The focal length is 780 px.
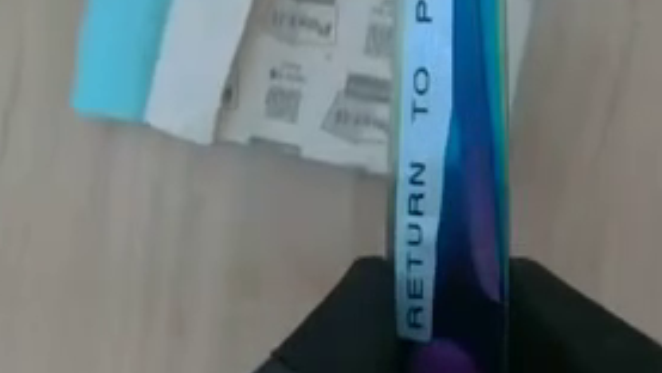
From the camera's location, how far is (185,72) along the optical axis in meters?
0.131

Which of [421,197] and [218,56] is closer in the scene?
[421,197]

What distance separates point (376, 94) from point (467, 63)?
4.2 cm

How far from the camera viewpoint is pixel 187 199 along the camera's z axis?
0.483 feet

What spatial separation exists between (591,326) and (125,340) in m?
0.097

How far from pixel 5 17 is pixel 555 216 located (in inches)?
4.30

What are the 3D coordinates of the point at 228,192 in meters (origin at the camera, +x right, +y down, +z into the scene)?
(-0.019, 0.001, 0.146)

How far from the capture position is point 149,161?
5.80 inches

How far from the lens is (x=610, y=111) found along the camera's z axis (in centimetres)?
13.8

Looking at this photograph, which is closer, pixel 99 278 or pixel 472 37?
pixel 472 37

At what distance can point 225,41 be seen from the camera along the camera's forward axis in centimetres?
13.0

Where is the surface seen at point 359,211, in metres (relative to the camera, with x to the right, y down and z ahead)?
(0.006, 0.005, 0.144)

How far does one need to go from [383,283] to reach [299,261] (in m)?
0.051

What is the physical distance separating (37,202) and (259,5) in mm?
58

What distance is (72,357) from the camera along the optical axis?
0.498 feet

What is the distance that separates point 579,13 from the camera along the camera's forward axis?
0.138 metres

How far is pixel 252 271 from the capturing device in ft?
0.482

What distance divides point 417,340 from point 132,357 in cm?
7.4

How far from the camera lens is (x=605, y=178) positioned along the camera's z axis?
0.139m

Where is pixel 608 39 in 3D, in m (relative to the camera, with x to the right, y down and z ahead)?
(0.051, -0.027, 0.137)
